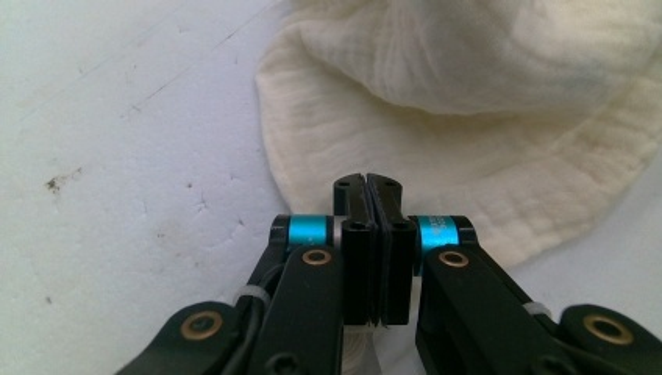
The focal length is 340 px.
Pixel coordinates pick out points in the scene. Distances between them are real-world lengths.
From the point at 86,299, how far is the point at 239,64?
10.8 cm

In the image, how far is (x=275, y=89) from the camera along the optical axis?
144 millimetres

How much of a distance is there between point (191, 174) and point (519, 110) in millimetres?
113

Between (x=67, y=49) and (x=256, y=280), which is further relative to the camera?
(x=67, y=49)

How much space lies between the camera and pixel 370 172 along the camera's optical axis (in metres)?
0.107

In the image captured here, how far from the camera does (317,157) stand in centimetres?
12.8

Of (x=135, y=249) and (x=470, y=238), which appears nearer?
(x=470, y=238)

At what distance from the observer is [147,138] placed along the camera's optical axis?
136 mm

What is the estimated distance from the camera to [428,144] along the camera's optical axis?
12.2 centimetres

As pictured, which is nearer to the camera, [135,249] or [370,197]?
[370,197]

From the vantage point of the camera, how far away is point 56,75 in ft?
0.506

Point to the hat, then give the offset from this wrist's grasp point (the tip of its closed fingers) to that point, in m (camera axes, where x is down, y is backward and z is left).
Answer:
[469,100], offset (-0.032, 0.020, -0.029)

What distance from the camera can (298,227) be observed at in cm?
8.3

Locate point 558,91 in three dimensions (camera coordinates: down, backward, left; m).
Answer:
(-0.026, -0.092, -0.062)

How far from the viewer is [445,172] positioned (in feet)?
0.404

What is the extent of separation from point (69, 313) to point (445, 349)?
0.112 metres

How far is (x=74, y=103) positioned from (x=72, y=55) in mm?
33

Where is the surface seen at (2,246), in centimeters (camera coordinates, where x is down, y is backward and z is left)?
(2.0, -11.7, 11.5)
